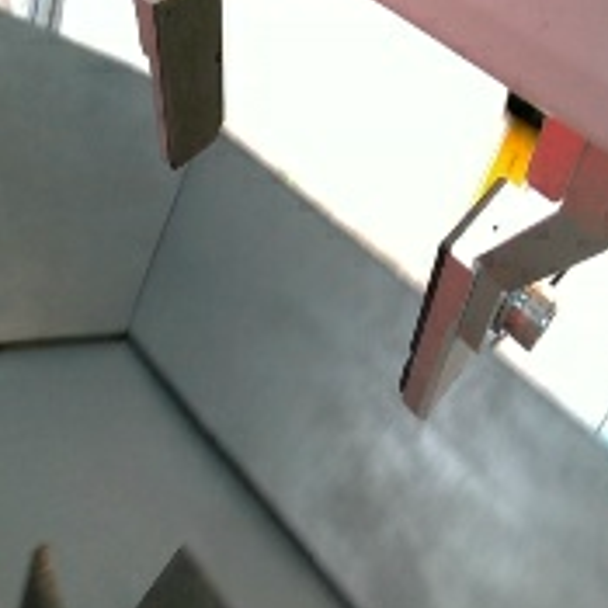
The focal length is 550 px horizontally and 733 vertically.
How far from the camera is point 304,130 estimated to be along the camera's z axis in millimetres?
661

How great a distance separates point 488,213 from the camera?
11.1 cm

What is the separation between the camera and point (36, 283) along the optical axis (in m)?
0.424

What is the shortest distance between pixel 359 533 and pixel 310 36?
1.471 feet

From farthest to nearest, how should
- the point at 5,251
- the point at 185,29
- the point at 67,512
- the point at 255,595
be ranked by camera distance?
the point at 5,251, the point at 255,595, the point at 67,512, the point at 185,29

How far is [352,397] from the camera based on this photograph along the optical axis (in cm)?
45.1

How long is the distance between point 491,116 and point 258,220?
247mm

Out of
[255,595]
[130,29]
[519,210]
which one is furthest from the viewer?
[130,29]

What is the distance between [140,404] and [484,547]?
0.913 ft

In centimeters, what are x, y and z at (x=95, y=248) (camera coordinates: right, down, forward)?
(-18.7, -3.7, 47.7)

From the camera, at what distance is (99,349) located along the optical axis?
470mm

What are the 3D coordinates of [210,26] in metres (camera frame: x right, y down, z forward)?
(-0.023, -0.051, 0.134)

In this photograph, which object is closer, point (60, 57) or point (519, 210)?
point (519, 210)

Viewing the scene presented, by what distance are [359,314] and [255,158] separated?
0.189 m

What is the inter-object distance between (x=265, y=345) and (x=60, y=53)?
0.866 ft

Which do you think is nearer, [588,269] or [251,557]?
[251,557]

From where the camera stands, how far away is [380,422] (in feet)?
1.442

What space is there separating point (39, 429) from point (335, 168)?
0.400 m

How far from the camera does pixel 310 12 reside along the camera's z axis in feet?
2.168

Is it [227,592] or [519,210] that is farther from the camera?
[227,592]

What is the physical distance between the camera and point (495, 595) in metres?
0.375

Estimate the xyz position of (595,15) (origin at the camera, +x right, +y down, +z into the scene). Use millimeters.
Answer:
(35, -26, 70)

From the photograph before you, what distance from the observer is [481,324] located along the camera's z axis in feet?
0.369
